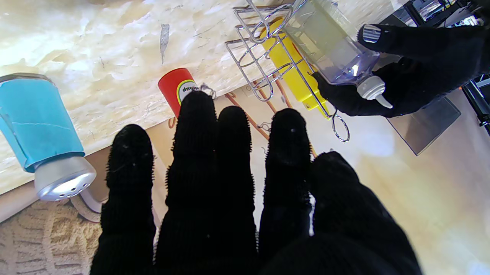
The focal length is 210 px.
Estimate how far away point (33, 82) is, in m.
0.15
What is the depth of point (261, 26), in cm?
27.7
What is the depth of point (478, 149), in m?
0.75
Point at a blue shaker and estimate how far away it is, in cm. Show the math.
Position in the image: (42, 129)
Edges: (12, 74), (69, 198)
Apparent size = sqrt((69 - 12)**2 + (198 - 74)**2) = 136 px
Actual size ~ 9.9 cm
Distance = focal length * actual size / apparent size = 210 * 9.9 / 136 = 15.3 cm
